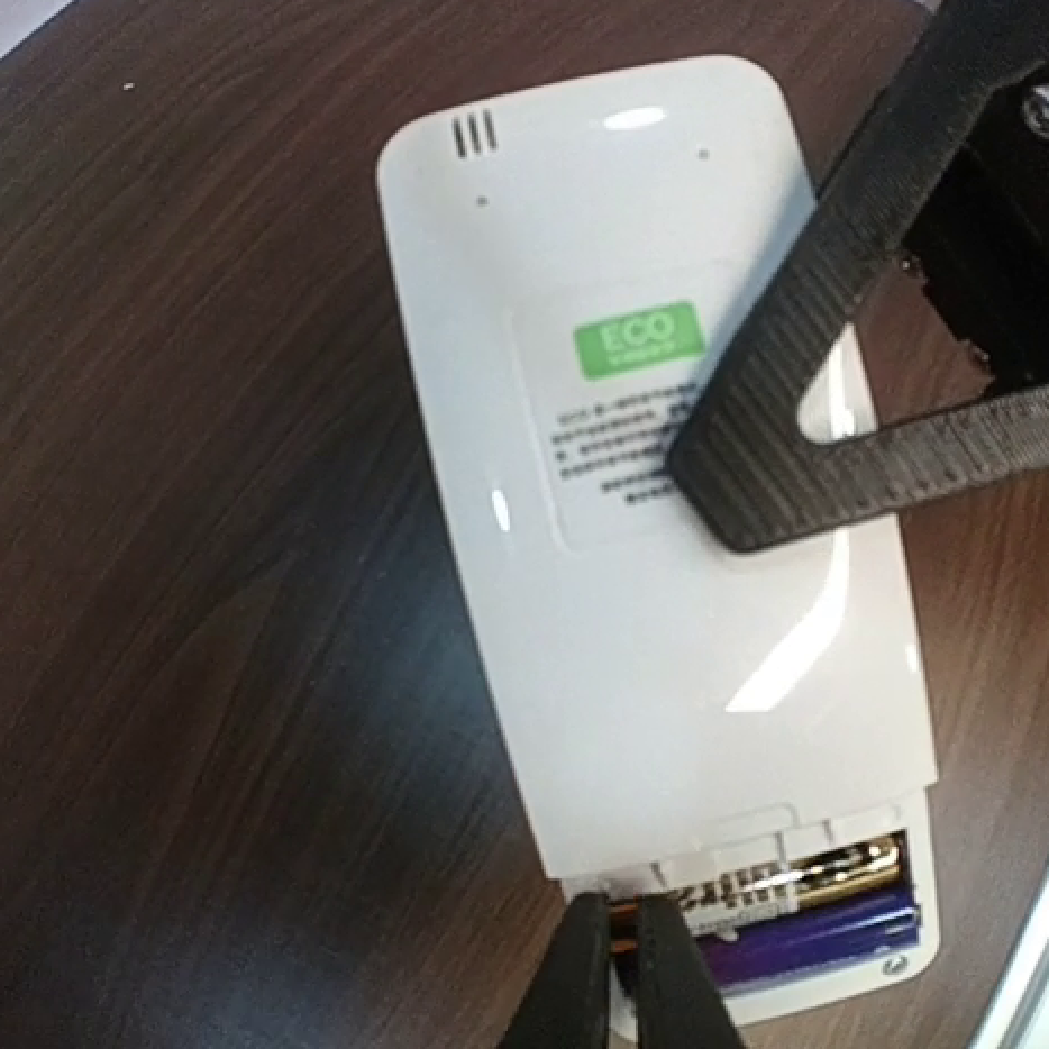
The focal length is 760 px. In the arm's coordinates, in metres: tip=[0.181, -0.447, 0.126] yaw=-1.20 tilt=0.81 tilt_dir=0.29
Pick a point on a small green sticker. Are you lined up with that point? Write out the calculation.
Small green sticker: at (654, 335)
Spot straight below the gripper: (625, 924)
Error right in the picture ≈ 0.001 m
Error up in the picture ≈ 0.068 m
Picture right, in the arm's axes = (cos(yaw), sin(yaw)) = (cos(-1.20), sin(-1.20)) = (0.362, -0.932)
Picture up, in the arm's axes = (-sin(yaw), cos(yaw)) = (0.932, 0.362)
Move = error right × picture right + error up × picture up = 0.001 × (0.362, -0.932) + 0.068 × (0.932, 0.362) = (0.064, 0.024) m
New position = tip + move = (0.181, -0.447) + (0.064, 0.024) = (0.245, -0.423) m
Length of the move = √(0.064² + 0.024²) = 0.068 m
Lined up (within 0.02 m)? 0.068 ≥ 0.02, so no
